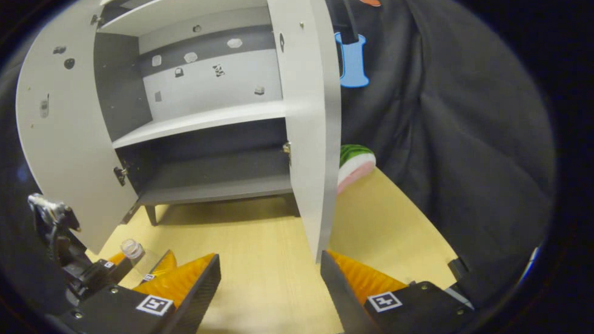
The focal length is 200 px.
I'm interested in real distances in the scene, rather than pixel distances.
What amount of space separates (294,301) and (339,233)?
214 mm

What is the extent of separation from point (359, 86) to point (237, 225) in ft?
2.487

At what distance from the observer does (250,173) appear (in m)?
0.567

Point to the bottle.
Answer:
(135, 252)

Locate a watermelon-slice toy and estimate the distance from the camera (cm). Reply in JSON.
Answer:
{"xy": [355, 163], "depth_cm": 50.3}

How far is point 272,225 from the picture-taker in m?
0.525

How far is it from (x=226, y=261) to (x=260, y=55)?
728 mm

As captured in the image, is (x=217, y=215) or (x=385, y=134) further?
(x=385, y=134)

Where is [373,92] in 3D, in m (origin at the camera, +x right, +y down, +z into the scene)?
(0.340, -0.361, 0.737)

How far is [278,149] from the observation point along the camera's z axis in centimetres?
71.1

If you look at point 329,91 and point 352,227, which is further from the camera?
point 352,227

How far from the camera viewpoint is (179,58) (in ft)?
1.637

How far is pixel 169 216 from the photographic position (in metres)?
0.558

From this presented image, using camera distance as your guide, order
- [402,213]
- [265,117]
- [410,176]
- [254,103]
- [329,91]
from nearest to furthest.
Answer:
[329,91], [265,117], [402,213], [254,103], [410,176]

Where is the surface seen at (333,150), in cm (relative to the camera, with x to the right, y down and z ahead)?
(3.4, -1.7, 17.3)

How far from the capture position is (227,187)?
0.508m

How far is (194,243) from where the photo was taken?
0.464 metres

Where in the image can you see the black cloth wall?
[455,136]

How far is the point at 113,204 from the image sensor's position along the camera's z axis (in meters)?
0.325

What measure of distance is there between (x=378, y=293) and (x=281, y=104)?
0.507 meters
